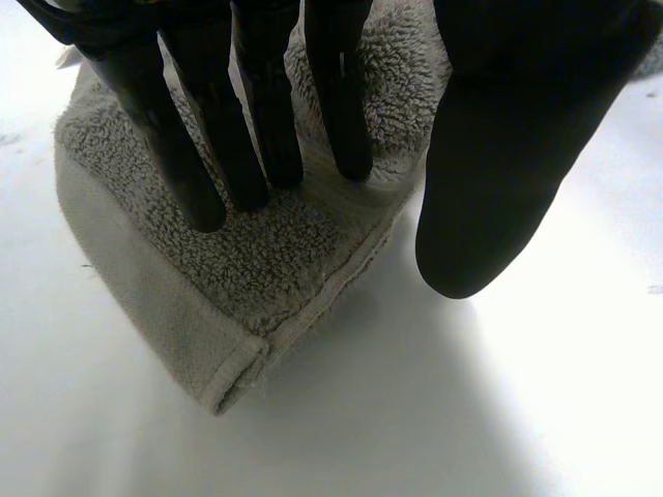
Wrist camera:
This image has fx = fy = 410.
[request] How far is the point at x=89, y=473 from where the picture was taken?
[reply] Approx. 22.4 cm
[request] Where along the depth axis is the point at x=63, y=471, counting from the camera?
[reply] Approx. 22.5 cm
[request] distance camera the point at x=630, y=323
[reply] Approx. 23.3 cm
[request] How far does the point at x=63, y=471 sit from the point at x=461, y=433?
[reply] Approx. 22.0 cm
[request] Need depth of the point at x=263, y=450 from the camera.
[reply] Approx. 21.4 cm
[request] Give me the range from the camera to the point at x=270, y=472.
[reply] Approx. 21.0 cm
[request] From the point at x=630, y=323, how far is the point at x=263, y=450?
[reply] Approx. 21.9 cm
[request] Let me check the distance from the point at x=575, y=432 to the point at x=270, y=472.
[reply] Approx. 15.9 cm
